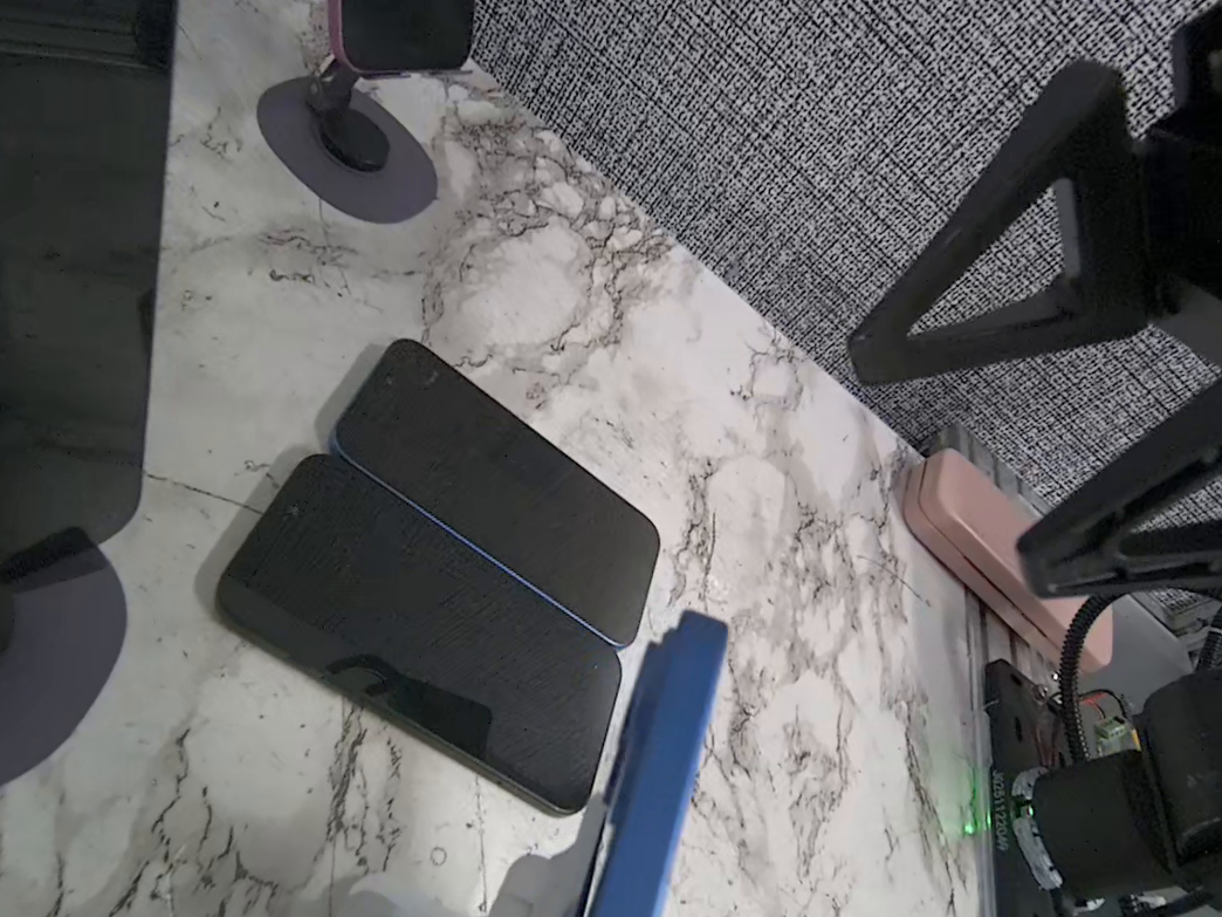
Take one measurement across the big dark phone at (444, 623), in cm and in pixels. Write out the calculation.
True span ≈ 7.0 cm
Endpoints: (385, 715), (486, 560)
Span in the image = √((486 − 385)² + (715 − 560)²) = 185 px
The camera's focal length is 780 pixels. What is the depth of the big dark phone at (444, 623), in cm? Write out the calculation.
Distance = focal length × true span / span in the image = 780 × 7.0 / 185 = 29.5 cm
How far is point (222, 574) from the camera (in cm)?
24.8
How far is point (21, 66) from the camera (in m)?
0.106
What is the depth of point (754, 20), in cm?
48.5
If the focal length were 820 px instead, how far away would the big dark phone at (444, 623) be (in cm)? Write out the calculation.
Distance = focal length × true span / span in the image = 820 × 7.0 / 185 = 31.0 cm
